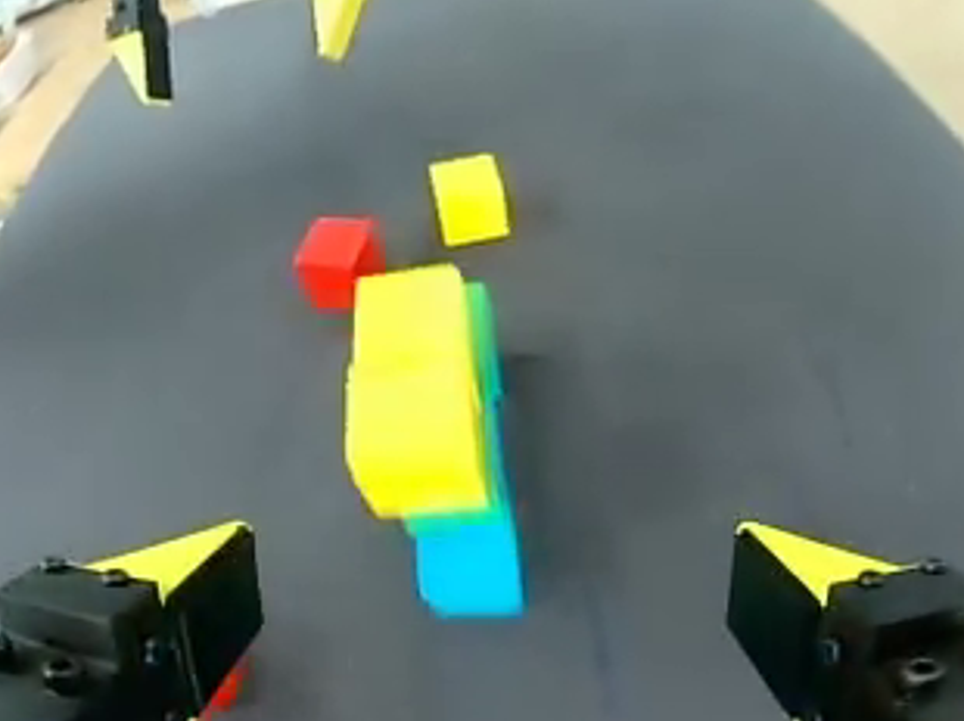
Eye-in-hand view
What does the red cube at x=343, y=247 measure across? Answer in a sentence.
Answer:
The width of the red cube at x=343, y=247 is 4.0 centimetres.
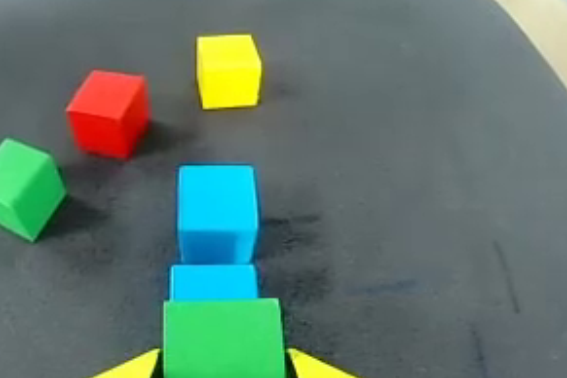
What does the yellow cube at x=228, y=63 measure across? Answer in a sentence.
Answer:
The width of the yellow cube at x=228, y=63 is 3.2 centimetres.
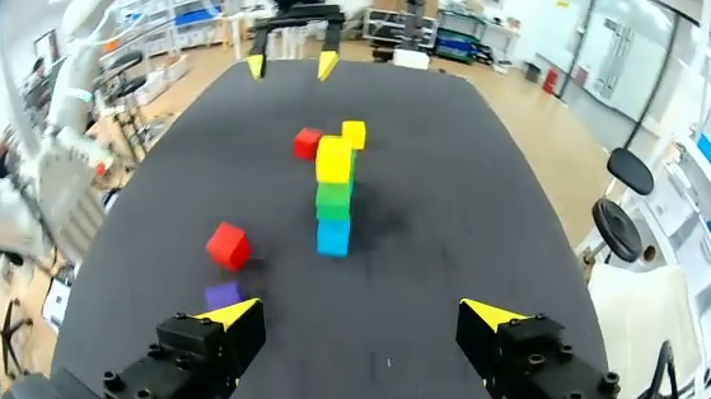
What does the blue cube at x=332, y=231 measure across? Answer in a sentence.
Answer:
The width of the blue cube at x=332, y=231 is 3.1 centimetres.
